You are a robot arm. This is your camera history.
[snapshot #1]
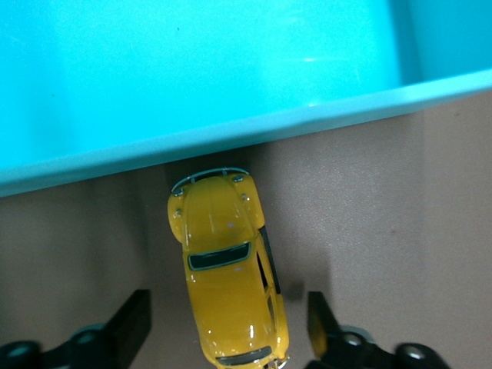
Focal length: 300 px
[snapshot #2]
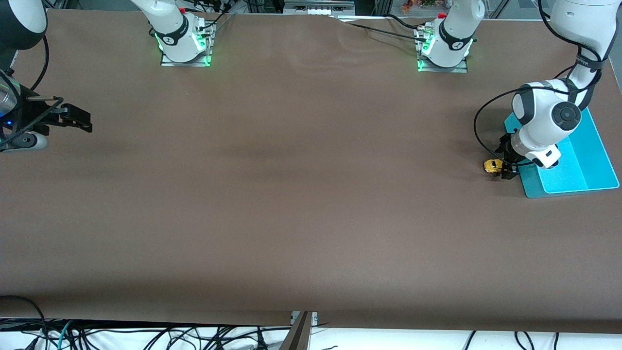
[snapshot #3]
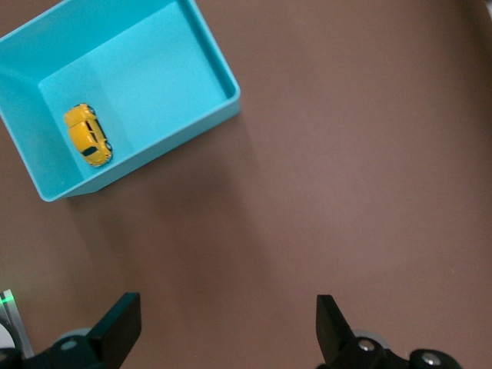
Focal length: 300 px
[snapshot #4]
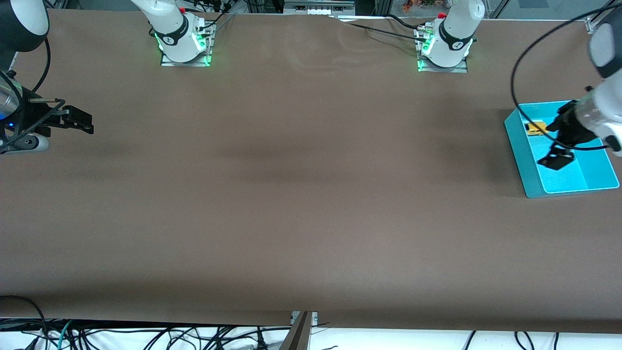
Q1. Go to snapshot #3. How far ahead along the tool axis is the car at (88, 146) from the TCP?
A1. The forward distance from the fingertips along the tool axis to the car at (88, 146) is 32.8 centimeters.

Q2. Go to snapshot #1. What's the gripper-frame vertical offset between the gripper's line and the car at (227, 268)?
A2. Looking through the wrist camera, the vertical separation between the gripper's forward line and the car at (227, 268) is 2.9 centimeters up.

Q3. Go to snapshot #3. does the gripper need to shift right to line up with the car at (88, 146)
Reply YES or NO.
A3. NO

